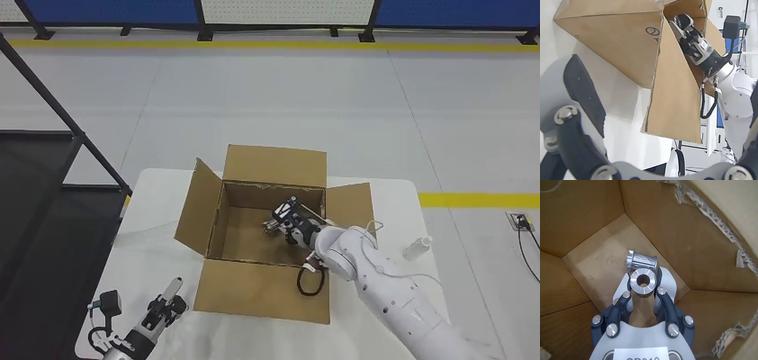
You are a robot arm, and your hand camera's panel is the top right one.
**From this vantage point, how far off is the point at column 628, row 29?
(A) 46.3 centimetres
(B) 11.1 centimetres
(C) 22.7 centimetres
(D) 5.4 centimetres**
C

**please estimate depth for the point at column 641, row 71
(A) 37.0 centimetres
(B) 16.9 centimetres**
A

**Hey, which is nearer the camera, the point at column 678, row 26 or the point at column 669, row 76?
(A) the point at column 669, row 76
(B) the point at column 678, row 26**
A

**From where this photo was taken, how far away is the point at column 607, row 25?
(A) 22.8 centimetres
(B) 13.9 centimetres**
A

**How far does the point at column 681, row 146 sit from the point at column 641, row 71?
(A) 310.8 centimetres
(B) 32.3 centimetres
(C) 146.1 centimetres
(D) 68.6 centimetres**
A

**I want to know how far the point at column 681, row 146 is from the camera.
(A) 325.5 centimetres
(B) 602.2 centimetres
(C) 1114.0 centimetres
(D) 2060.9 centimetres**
A

